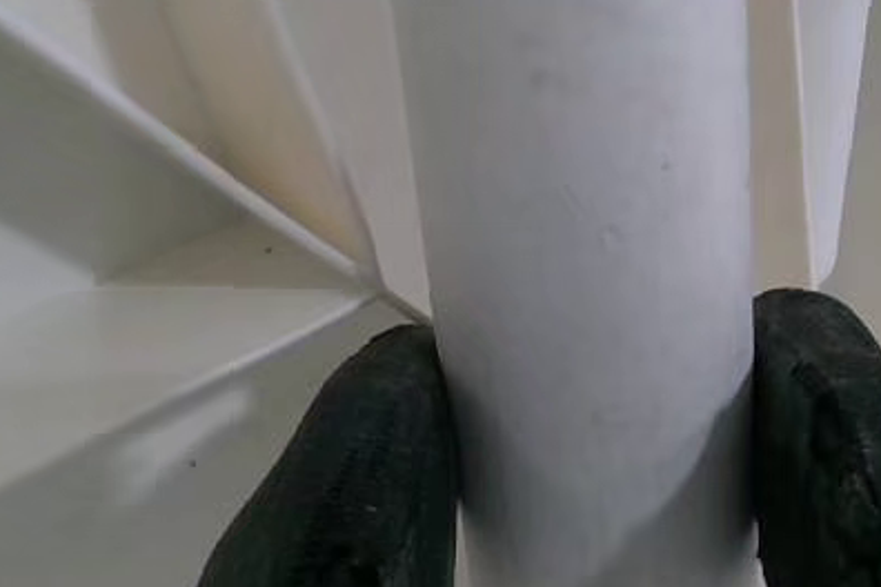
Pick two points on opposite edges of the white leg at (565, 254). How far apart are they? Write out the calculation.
Physical size: about 3.0 cm
Opposite edges: (425, 258), (749, 251)
Size in pixels = sqrt((749 - 425)^2 + (258 - 251)^2) = 324 px
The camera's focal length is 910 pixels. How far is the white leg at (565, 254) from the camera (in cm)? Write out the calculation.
Distance from the camera = focal length * physical size / size in pixels = 910 * 3.0 / 324 = 8.4 cm
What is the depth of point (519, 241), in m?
0.079
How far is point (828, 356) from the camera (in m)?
0.079
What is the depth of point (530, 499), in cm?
8.6
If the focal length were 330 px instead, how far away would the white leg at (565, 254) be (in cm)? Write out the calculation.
Distance from the camera = focal length * physical size / size in pixels = 330 * 3.0 / 324 = 3.1 cm
